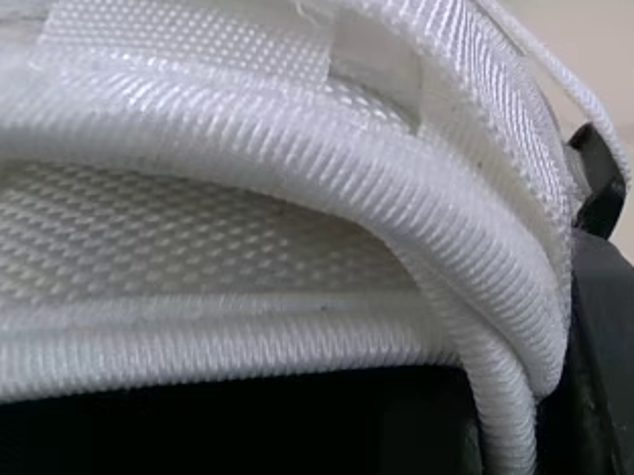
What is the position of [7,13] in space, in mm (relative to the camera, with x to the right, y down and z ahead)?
(-24, -18, 64)

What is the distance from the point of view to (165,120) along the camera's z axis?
55mm

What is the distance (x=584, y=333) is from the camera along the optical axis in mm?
64

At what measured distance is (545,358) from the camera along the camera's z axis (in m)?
0.06

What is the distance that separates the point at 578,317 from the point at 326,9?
3.3 cm

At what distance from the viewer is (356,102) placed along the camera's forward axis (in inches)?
2.26

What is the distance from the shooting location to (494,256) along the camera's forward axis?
0.06 meters

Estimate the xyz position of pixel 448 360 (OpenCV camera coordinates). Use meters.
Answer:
(0.010, 0.009, 0.062)

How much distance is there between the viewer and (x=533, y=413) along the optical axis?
6.3cm

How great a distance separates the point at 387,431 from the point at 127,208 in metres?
0.03

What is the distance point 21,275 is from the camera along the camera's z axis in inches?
2.47

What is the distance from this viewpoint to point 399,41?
0.06 m

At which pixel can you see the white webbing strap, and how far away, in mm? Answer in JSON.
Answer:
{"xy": [175, 86], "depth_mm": 56}

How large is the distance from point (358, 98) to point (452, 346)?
2.0 cm
